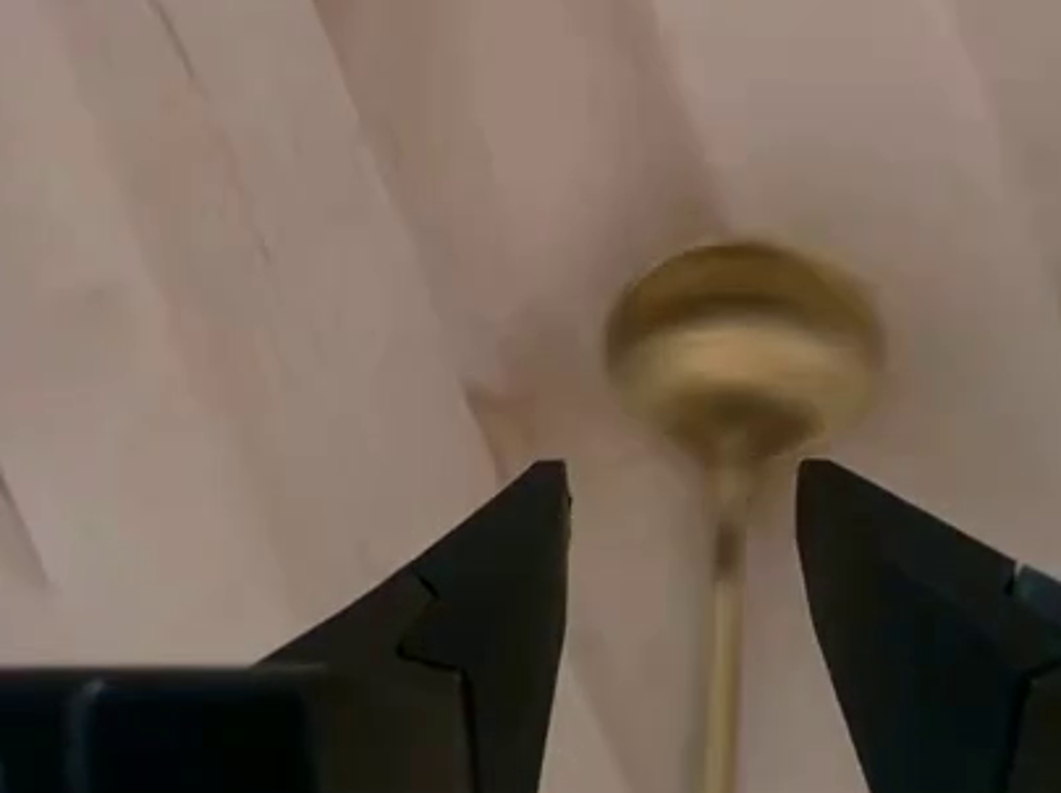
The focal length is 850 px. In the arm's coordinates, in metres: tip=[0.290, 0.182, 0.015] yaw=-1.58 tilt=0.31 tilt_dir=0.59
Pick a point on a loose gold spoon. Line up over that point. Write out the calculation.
Loose gold spoon: at (745, 341)
Spot straight below the gripper: (712, 449)
Error right in the picture ≈ 0.005 m
Error up in the picture ≈ 0.018 m
Picture right, in the arm's axes = (cos(yaw), sin(yaw)) = (cos(-1.58), sin(-1.58)) = (-0.009, -1.000)
Picture up, in the arm's axes = (-sin(yaw), cos(yaw)) = (1.000, -0.009)
Move = error right · picture right + error up · picture up = 0.005 · (-0.009, -1.000) + 0.018 · (1.000, -0.009) = (0.018, -0.005) m
New position = tip + move = (0.290, 0.182) + (0.018, -0.005) = (0.308, 0.177) m
Distance to move = √(0.018² + (-0.005)²) = 0.019 m
Lined up before the move (within 0.02 m)? 0.019 < 0.02, so yes
